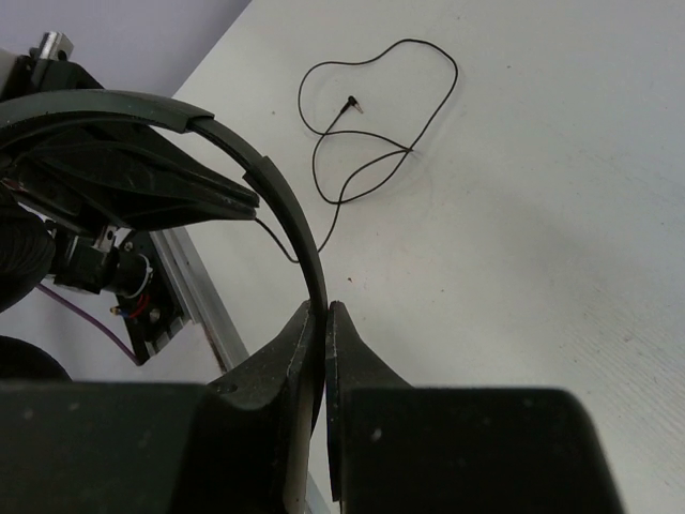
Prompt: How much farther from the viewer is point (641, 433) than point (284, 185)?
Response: It's 16.6 centimeters deeper.

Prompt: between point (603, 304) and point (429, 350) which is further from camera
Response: The more distant is point (429, 350).

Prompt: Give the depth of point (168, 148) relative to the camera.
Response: 23.3 centimeters or so.

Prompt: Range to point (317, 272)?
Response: It's roughly 12.4 centimeters from the lens.

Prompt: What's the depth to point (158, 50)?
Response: Around 71.7 centimeters.

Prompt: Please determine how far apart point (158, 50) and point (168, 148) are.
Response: It's about 61.1 centimeters.

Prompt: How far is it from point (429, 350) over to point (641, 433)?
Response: 16.1 centimeters

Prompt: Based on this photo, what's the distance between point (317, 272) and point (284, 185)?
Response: About 2.7 centimeters apart.

